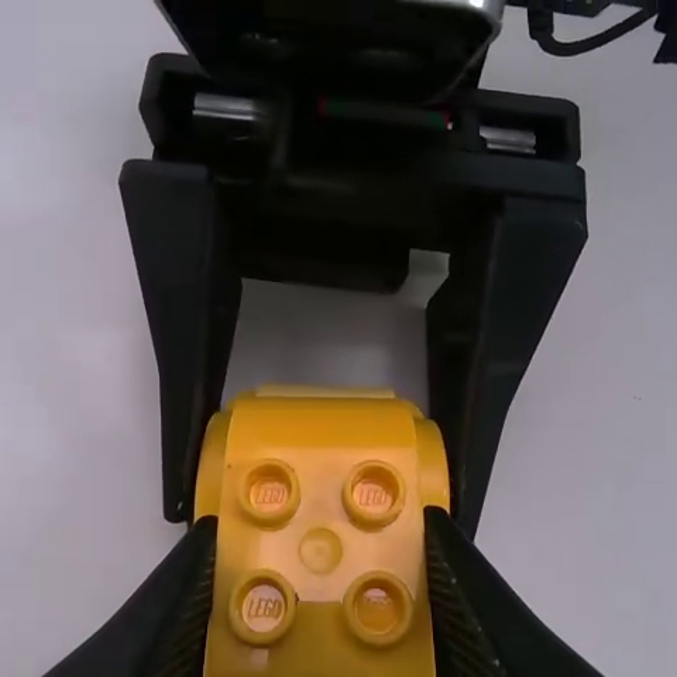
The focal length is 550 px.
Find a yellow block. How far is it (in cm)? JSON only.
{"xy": [316, 480], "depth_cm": 8.9}
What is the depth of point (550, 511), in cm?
14.7
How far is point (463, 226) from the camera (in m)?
0.129
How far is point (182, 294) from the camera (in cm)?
11.6
